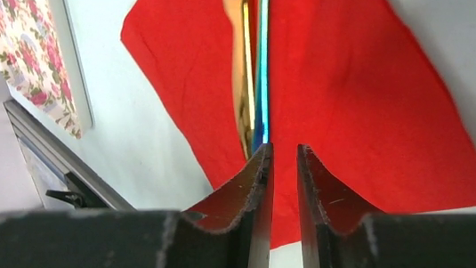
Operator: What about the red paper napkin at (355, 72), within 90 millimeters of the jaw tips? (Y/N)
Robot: Y
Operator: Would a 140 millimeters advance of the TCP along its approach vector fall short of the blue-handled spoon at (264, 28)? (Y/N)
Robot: N
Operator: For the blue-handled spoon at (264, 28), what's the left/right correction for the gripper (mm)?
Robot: 11 to the left
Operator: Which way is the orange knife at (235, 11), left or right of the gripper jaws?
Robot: left
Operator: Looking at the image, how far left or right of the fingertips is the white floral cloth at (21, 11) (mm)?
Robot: 293 to the left
